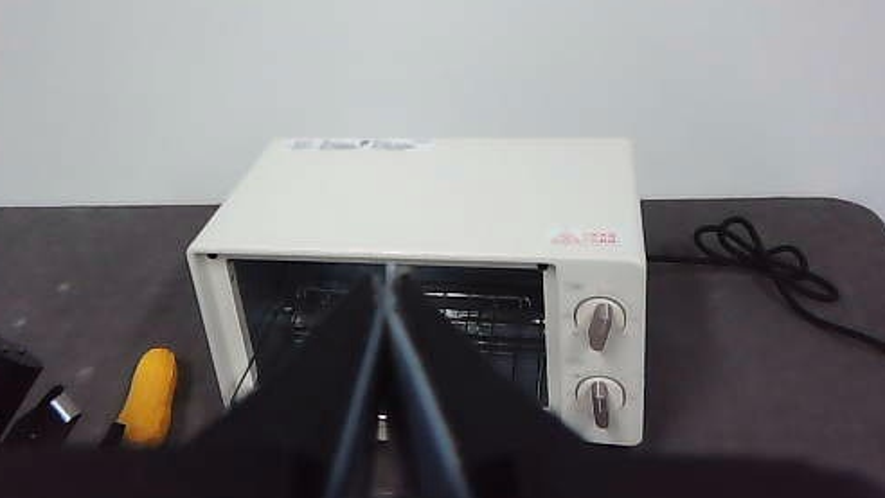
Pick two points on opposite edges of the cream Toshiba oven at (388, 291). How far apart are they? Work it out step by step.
True size ≈ 35.3 cm
Opposite edges: (196, 291), (644, 291)
Size in pixels = 644 − 196 = 448 px
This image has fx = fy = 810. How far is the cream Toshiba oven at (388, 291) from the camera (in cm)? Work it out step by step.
Depth = focal length × true size ÷ size in pixels = 810 × 35.3 ÷ 448 = 63.8 cm
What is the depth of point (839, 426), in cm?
68.2
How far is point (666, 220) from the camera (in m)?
0.996
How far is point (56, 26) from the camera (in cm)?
105.9
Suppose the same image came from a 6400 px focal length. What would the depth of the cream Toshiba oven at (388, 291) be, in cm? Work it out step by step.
Depth = focal length × true size ÷ size in pixels = 6400 × 35.3 ÷ 448 = 504.3 cm
